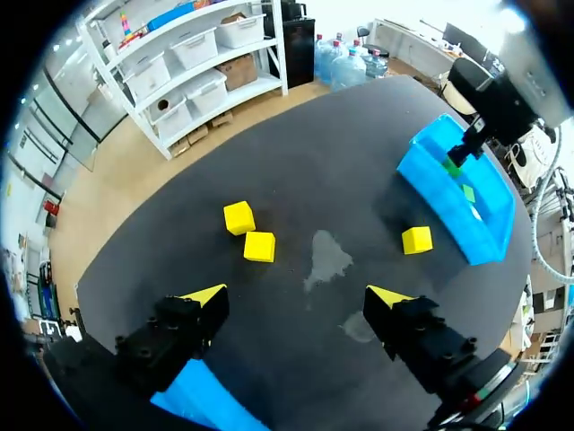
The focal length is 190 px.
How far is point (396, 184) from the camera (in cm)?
26.3
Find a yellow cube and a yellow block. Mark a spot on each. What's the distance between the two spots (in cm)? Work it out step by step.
Yellow cube: at (239, 222), depth ≈ 21.8 cm
Yellow block: at (417, 241), depth ≈ 20.1 cm
Offset in the image plane ≈ 22.1 cm
Depth offset = 21.8 - 20.1 = 1.7 cm
Distance = sqrt(offset in the image plane^2 + depth offset^2) = sqrt(22.1^2 + 1.7^2) = 22.2 cm
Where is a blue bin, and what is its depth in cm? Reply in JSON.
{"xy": [417, 168], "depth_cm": 22.7}
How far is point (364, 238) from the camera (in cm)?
23.7
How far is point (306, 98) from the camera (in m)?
1.372
